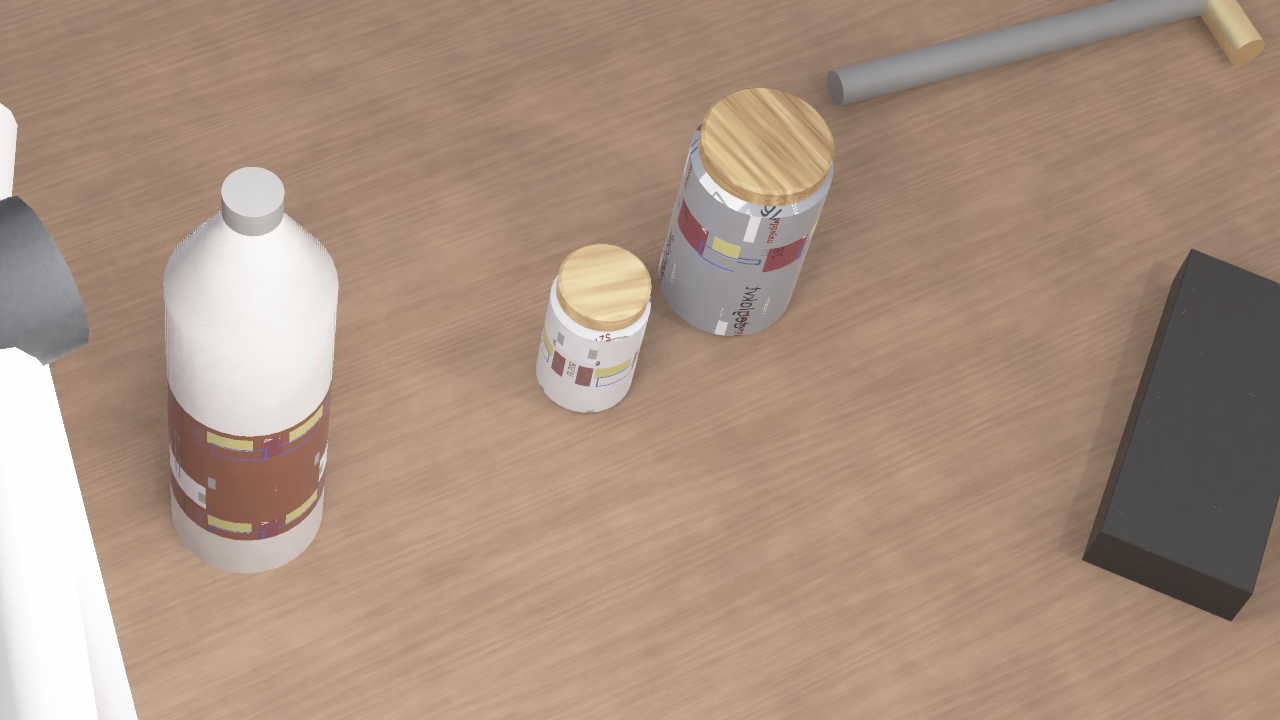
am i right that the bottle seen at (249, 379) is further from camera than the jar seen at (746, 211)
no
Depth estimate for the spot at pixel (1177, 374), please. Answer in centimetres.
The spot at pixel (1177, 374) sits about 152 centimeters away.
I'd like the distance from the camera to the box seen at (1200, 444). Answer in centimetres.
Its depth is about 149 centimeters.
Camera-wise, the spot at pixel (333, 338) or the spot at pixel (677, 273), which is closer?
The spot at pixel (333, 338) is in front.
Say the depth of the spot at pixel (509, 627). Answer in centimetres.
Maybe 140 centimeters.
